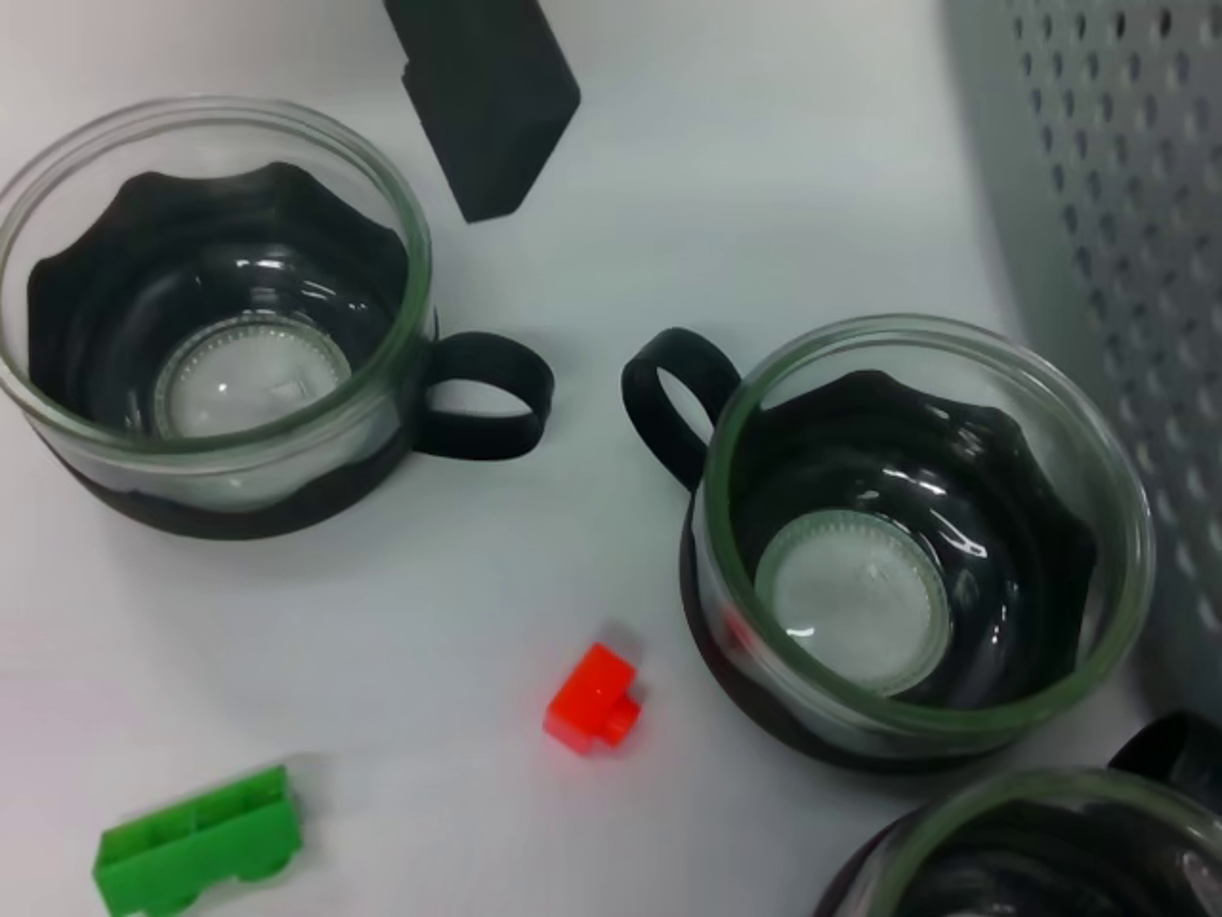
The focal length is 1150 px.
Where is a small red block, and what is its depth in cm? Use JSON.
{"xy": [594, 696], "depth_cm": 20.7}
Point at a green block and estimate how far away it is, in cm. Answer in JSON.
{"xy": [201, 841], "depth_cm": 19.1}
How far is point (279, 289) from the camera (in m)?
0.240
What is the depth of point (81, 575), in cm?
21.9
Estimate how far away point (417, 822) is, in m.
0.205
